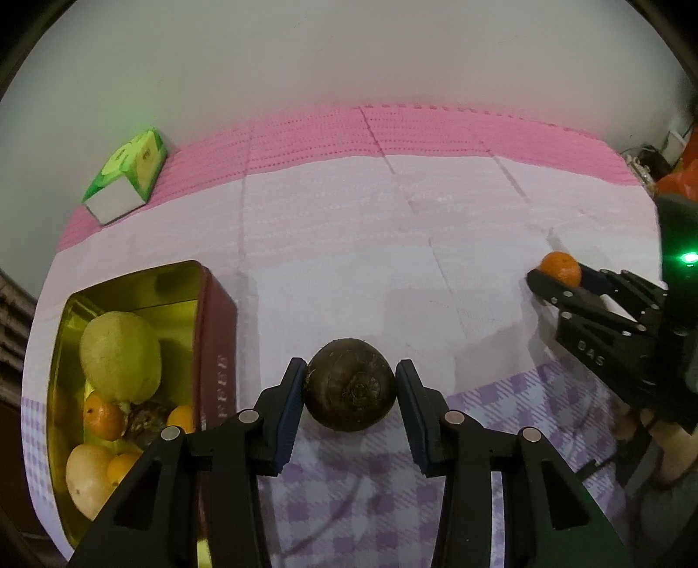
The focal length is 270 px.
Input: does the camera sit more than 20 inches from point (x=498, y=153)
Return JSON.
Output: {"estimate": false}
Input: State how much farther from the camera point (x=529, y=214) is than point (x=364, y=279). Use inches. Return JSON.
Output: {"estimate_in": 1.5}
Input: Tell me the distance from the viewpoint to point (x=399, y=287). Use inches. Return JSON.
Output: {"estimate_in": 7.4}
